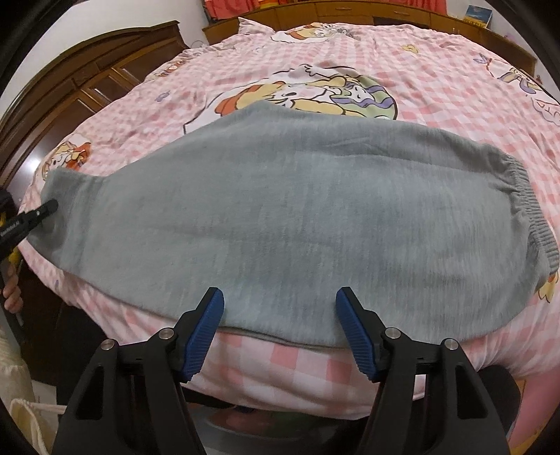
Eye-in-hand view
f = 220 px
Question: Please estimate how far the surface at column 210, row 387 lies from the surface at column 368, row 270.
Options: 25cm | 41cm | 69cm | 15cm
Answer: 15cm

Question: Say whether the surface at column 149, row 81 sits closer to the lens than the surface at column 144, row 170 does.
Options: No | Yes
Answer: No

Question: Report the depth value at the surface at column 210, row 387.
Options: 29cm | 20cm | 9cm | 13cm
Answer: 13cm

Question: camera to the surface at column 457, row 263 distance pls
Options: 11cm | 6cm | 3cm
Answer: 11cm

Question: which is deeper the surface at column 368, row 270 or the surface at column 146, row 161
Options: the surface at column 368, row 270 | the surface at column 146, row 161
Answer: the surface at column 146, row 161

